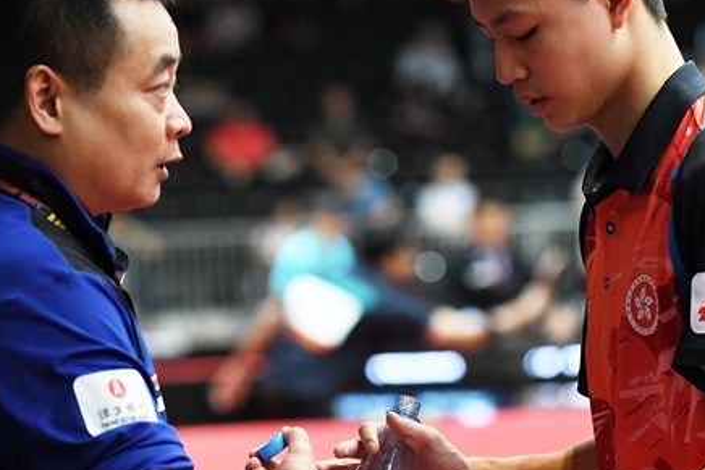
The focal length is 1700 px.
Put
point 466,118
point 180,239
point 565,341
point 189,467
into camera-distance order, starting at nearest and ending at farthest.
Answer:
point 189,467 → point 565,341 → point 180,239 → point 466,118

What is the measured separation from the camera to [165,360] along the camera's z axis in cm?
1155

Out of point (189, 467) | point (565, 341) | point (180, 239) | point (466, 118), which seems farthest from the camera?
point (466, 118)

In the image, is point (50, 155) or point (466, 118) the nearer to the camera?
point (50, 155)

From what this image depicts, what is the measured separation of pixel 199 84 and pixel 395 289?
7241 mm

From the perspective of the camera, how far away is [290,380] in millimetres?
10107

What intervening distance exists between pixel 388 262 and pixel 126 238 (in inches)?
108

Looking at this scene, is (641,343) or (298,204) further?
(298,204)

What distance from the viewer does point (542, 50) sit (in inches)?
95.5

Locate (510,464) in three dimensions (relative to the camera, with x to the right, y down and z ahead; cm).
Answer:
(27, 39, 287)

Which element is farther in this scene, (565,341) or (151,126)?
(565,341)

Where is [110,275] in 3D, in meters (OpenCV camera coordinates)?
(-0.36, 0.06, 2.50)

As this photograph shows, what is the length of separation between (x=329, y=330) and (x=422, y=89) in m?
7.83

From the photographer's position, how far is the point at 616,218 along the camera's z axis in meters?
2.52

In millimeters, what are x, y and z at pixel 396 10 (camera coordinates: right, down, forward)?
(497, -2515, 19105)

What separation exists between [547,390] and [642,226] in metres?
7.97

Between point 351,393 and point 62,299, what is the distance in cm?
773

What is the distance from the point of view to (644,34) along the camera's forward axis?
2488 mm

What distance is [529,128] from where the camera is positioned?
16789mm

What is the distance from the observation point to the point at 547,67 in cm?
243

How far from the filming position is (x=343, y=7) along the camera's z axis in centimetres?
1917

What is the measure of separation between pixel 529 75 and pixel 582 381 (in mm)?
550

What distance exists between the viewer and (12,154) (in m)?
2.46
